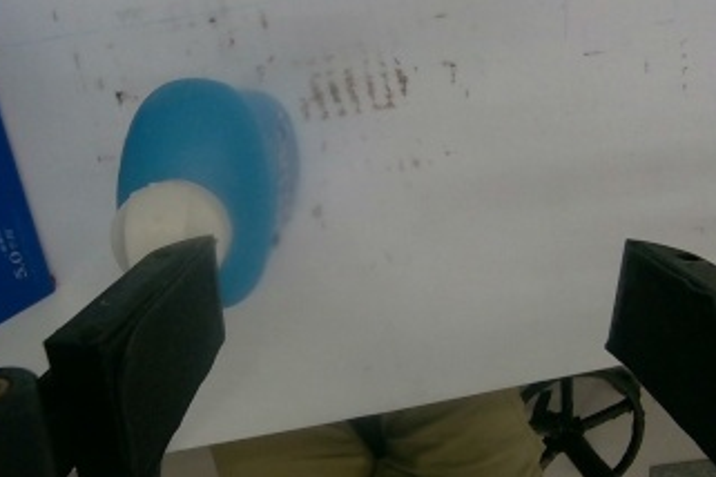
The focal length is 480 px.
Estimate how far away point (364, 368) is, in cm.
36.2
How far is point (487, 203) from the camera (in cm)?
34.1
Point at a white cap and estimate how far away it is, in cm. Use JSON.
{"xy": [201, 199], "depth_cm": 14.0}
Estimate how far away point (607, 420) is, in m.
1.01
